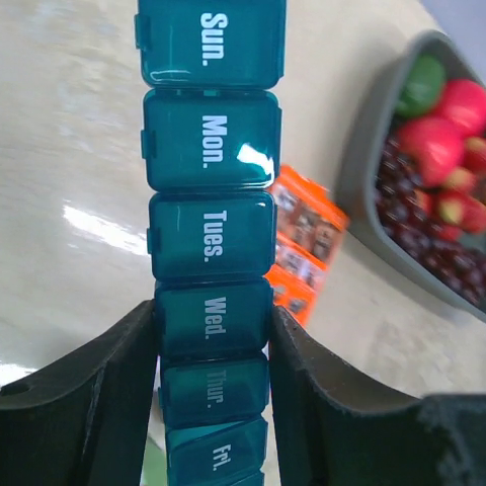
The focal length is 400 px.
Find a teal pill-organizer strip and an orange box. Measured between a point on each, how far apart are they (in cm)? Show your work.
Teal pill-organizer strip: at (195, 43), depth ~ 10.5 cm
Orange box: at (311, 228), depth ~ 38.4 cm
Gap across the image ~ 9.2 cm
Depth gap = 38.4 - 10.5 = 27.9 cm
Distance = sqrt(gap across the image**2 + depth gap**2) = sqrt(9.2**2 + 27.9**2) = 29.4 cm
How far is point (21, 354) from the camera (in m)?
0.276
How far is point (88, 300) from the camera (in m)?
0.300
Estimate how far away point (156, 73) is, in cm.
10.5
